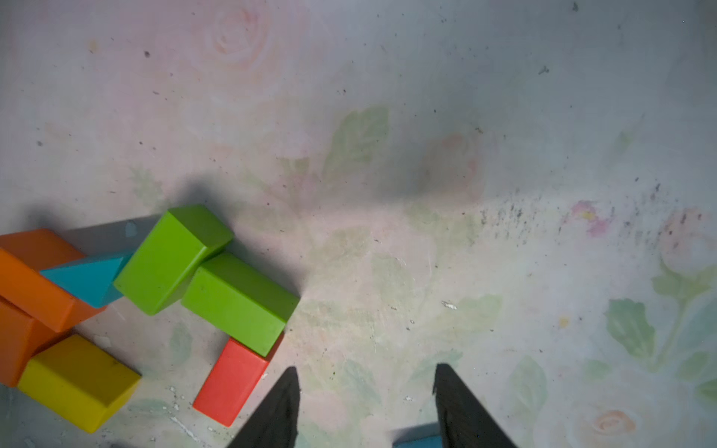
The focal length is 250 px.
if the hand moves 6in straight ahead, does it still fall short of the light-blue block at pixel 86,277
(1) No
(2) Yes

1

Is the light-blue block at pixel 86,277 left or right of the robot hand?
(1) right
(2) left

2

